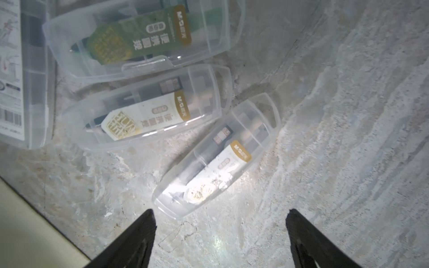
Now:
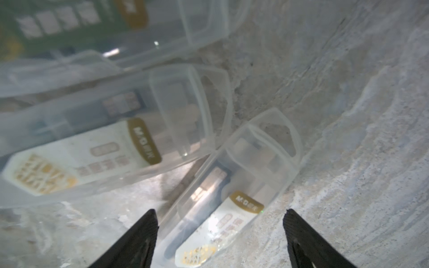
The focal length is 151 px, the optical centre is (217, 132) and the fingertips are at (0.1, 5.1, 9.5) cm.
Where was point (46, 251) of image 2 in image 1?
[98, 199]
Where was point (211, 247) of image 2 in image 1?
[212, 185]
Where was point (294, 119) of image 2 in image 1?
[273, 100]
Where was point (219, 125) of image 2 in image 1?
[224, 103]
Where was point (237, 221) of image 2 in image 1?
[232, 166]
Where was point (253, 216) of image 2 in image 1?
[244, 164]
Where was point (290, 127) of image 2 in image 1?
[272, 106]
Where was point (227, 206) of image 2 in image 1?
[227, 152]
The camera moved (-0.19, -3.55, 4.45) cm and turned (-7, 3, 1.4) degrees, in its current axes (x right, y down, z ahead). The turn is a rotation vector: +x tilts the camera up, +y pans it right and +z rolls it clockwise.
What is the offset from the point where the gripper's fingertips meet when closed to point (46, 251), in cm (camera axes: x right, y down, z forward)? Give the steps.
Match in image 1: (98, 199)
Lens distortion: small
Corrected for the turn = (98, 199) rotated by (7, -3, -1.4) degrees = (92, 183)
Parallax in y = 183 − 251 = -68 px
Pixels from centre = 183 − 132 = 51 px
Depth = (focal length × move down − pixels from centre × move ahead) / parallax = (151 × (-3.55) − 51 × 4.45) / (-68) = (-536.05 − 226.95) / (-68) = -763 / (-68) = 11.2 cm
Right of the camera ≈ -12.8 cm
Down from the camera ≈ 8.2 cm
Offset = (right, down, depth) − fingertips = (-12.8, 8.2, 11.2) − (0.1, 5.1, 9.5) = (-12.9, 3.1, 1.7) cm
Would the fingertips close on that exact spot? no
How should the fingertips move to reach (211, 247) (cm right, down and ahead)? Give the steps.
Match in image 1: (212, 185)
Lens distortion: small
Corrected for the turn = (212, 185) rotated by (7, -3, -1.4) degrees = (205, 165)
Parallax in y = 165 − 247 = -82 px
Pixels from centre = 165 − 132 = 33 px
Depth = (focal length × move down − pixels from centre × move ahead) / parallax = (151 × (-3.55) − 33 × 4.45) / (-82) = (-536.05 − 146.85) / (-82) = -682.9 / (-82) = 8.3 cm
Right of the camera ≈ -0.3 cm
Down from the camera ≈ 5.9 cm
Offset = (right, down, depth) − fingertips = (-0.3, 5.9, 8.3) − (0.1, 5.1, 9.5) = (-0.4, 0.8, -1.2) cm
Would the fingertips close on that exact spot? yes
